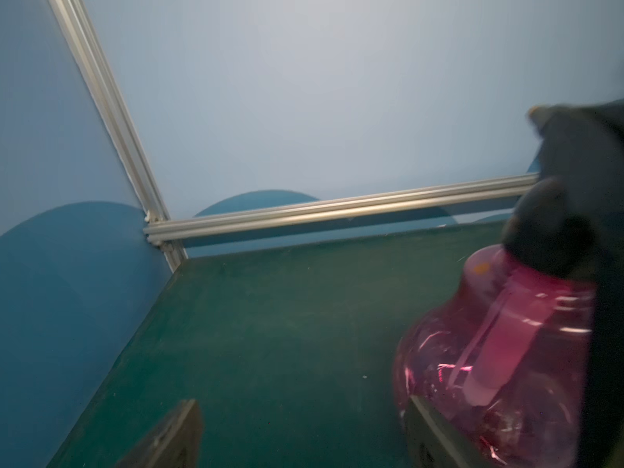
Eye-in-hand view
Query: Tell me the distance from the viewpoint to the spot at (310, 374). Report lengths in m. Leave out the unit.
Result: 0.299
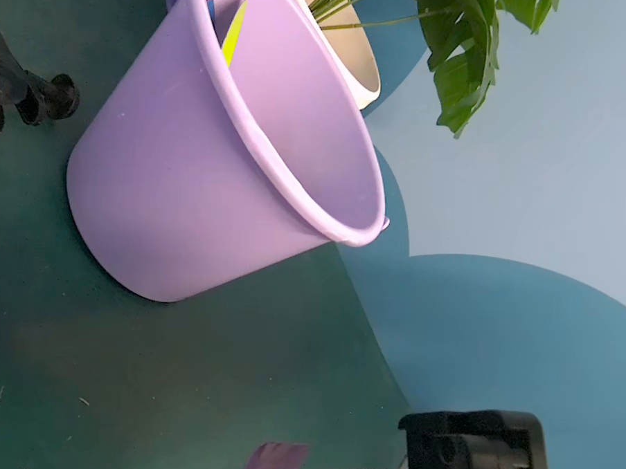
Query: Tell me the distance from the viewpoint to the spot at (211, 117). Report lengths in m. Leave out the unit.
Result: 0.246
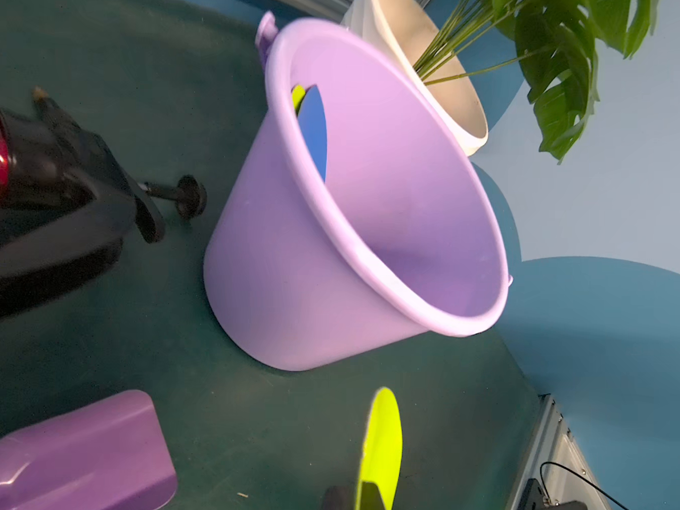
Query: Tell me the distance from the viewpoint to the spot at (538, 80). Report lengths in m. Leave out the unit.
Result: 0.441
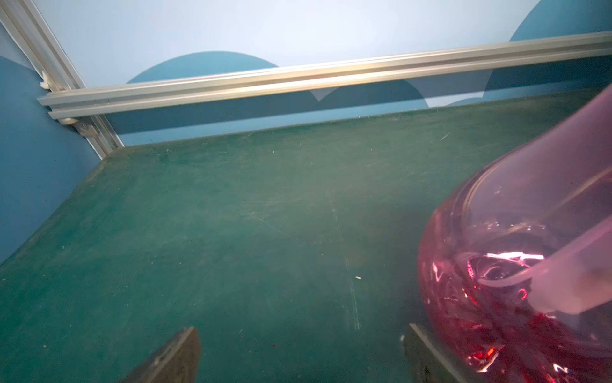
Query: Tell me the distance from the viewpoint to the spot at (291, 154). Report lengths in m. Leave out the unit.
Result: 0.323
